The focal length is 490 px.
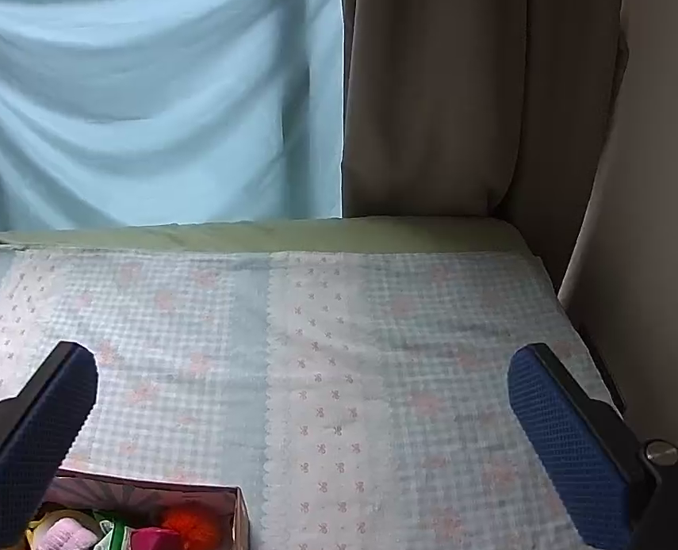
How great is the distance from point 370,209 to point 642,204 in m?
0.59

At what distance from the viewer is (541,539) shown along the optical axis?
526mm

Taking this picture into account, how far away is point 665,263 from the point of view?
2.417ft

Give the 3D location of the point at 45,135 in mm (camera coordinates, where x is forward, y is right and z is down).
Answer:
(1058, -761, -345)

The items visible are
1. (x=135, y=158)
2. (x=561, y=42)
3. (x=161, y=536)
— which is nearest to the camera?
(x=161, y=536)

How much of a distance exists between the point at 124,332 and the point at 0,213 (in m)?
0.81

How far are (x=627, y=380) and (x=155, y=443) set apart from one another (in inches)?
34.50

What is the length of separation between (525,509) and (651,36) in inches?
31.42

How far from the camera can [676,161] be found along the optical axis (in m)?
0.68

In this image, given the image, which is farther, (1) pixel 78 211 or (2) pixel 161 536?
(1) pixel 78 211

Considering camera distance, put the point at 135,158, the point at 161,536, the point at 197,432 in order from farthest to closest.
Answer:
the point at 135,158, the point at 197,432, the point at 161,536

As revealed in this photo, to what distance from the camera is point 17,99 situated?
0.98 m

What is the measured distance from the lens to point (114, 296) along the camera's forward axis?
2.812ft

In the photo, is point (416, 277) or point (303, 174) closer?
point (416, 277)

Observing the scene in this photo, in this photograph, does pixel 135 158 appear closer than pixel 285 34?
No

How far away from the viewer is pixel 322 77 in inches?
41.94

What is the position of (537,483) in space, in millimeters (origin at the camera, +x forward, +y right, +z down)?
(591, 275, 295)

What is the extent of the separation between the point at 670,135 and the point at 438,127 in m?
0.46

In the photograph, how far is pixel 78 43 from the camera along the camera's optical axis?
924mm

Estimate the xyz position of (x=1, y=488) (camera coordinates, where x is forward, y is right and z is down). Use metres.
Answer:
(0.067, -0.059, 0.042)

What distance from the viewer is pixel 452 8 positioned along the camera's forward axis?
72.9cm

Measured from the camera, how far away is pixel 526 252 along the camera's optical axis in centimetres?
96.2

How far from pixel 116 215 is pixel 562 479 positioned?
1323mm
